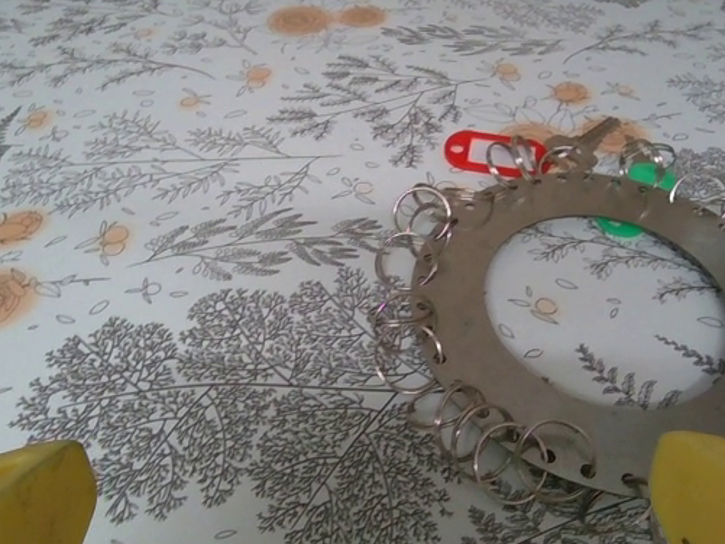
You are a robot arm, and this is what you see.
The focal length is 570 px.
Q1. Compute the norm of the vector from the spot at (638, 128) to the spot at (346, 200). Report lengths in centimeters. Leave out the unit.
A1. 15.4

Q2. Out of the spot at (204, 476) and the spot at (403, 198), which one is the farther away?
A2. spot at (403, 198)

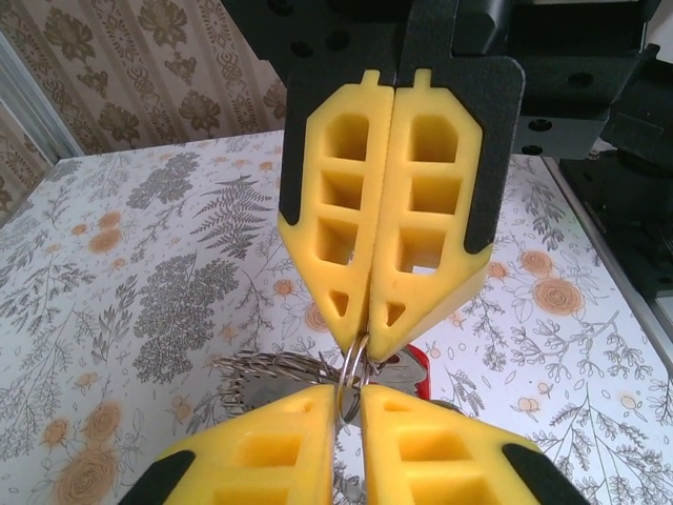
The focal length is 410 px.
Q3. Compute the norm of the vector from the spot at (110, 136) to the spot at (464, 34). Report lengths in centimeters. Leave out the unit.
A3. 75.4

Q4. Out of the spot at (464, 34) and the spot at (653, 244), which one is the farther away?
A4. spot at (653, 244)

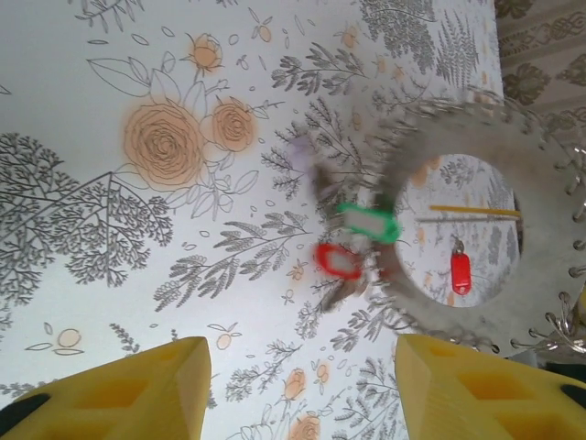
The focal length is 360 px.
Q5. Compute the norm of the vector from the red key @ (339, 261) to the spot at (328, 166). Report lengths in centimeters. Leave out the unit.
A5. 6.8

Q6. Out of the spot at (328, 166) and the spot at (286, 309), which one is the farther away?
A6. spot at (328, 166)

